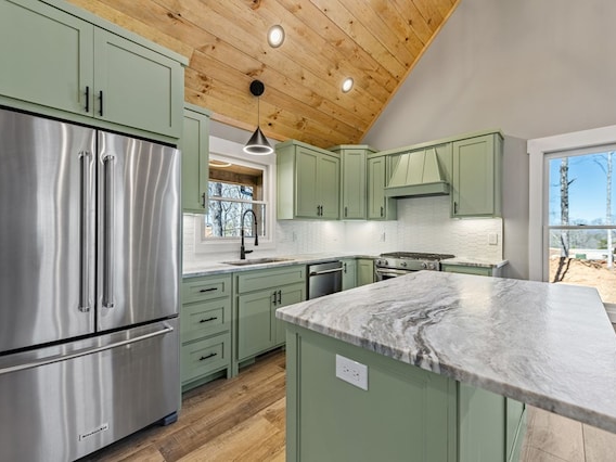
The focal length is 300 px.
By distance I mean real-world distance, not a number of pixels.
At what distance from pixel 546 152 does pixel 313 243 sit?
2.96 m

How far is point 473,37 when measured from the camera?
3.72 meters

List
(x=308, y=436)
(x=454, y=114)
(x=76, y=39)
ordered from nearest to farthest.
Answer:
(x=308, y=436), (x=76, y=39), (x=454, y=114)

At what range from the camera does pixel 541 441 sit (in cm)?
193

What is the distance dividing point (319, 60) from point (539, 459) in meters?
3.74

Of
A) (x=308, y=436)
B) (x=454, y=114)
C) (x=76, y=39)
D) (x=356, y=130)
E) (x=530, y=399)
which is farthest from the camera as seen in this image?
(x=356, y=130)

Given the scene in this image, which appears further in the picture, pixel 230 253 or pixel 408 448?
pixel 230 253

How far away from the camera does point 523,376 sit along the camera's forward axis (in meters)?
0.72

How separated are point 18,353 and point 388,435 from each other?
1698 millimetres

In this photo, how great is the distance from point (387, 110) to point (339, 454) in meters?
4.40

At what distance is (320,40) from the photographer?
10.2 feet

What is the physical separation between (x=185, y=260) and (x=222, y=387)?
48.3 inches

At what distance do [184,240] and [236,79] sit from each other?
1.70m

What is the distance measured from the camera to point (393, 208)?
4.25 meters

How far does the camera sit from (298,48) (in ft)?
10.0

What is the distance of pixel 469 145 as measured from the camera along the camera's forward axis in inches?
136

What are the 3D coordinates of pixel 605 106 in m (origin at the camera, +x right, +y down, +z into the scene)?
(2.86, -1.20, 2.96)

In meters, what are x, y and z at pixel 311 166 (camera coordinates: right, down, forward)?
(0.04, -0.85, 3.96)

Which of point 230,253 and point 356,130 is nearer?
point 230,253

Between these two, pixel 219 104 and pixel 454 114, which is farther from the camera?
pixel 454 114

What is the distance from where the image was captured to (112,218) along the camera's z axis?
1691mm

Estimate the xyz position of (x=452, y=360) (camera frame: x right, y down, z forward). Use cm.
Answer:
(37, 34, 79)

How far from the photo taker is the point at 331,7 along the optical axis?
289cm
